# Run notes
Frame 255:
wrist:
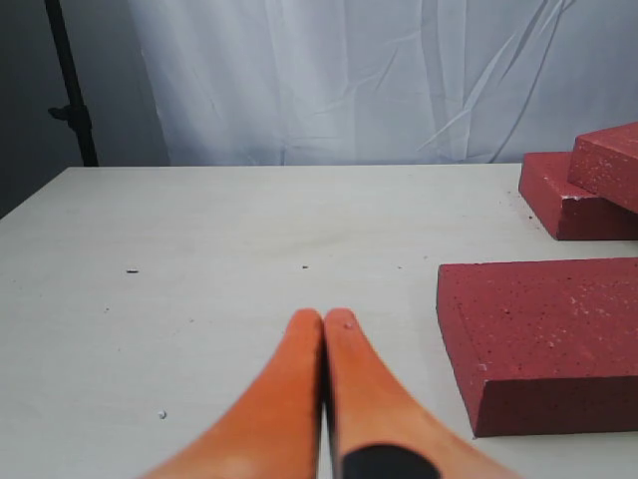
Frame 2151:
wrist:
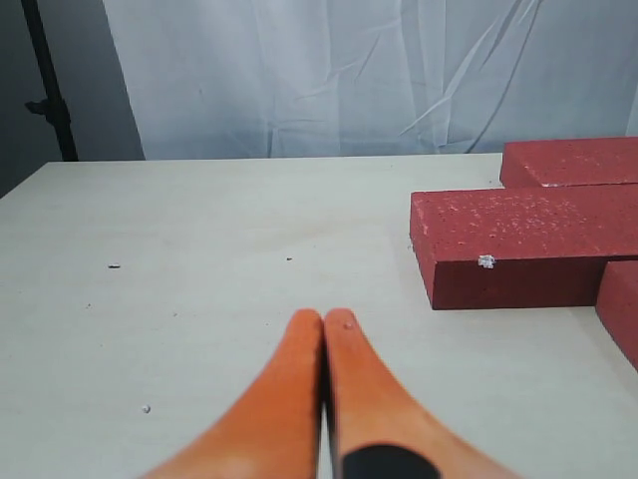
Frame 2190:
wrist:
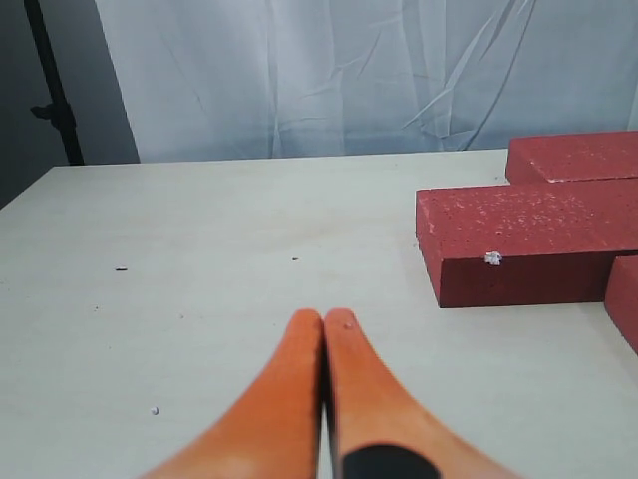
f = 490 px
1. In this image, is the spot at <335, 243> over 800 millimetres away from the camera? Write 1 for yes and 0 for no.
0
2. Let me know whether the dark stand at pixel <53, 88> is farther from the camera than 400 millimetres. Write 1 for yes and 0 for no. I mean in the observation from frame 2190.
1
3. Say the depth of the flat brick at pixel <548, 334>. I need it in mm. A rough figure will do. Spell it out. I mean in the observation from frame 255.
three hundred fourteen millimetres
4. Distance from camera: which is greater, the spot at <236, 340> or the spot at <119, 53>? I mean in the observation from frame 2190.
the spot at <119, 53>
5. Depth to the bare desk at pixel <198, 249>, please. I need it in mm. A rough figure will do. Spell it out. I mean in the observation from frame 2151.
four hundred ninety-four millimetres
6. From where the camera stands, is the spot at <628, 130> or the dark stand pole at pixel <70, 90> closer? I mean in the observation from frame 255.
the spot at <628, 130>
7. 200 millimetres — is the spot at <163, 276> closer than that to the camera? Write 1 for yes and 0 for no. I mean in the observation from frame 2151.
0
